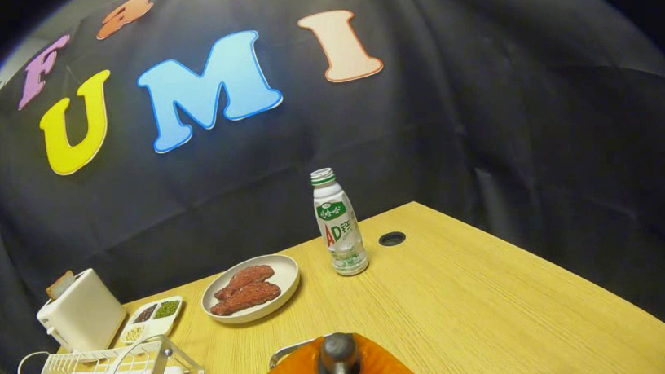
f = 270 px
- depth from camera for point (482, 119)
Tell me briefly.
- Its depth is about 67.8 cm.
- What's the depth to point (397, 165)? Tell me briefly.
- I'd say 73.6 cm.
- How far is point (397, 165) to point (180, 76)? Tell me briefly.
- Estimated: 66.8 cm.
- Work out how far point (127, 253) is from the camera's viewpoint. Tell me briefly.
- It's roughly 56.8 cm from the lens.
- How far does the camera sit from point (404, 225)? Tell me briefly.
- 61.0 cm.
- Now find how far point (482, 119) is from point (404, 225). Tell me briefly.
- Looks like 43.9 cm.
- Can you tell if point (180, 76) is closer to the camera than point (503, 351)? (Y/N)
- N
